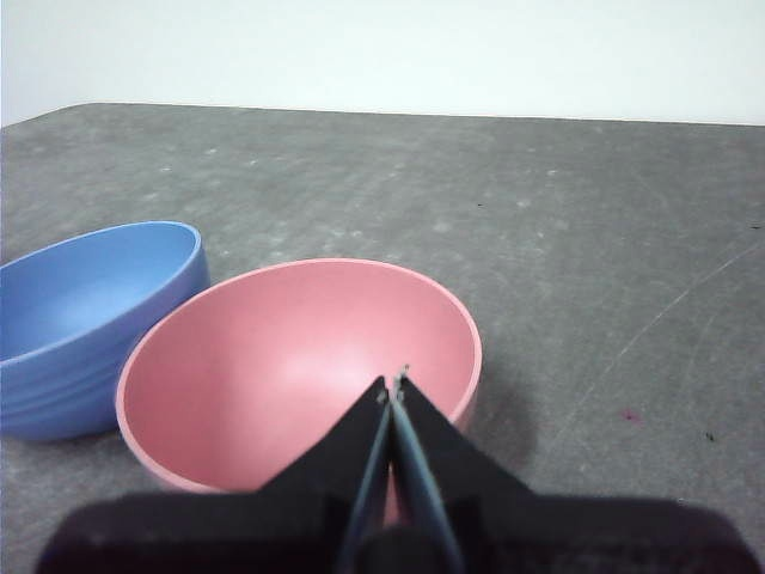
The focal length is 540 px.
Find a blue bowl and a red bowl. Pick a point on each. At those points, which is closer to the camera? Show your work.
Blue bowl: at (84, 295), depth ≈ 34.3 cm
Red bowl: at (245, 376), depth ≈ 28.2 cm
Compare the depths: 28.2 < 34.3
Closer to the camera: red bowl
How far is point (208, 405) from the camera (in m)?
0.261
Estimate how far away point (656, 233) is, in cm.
43.8
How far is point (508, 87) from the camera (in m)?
0.722
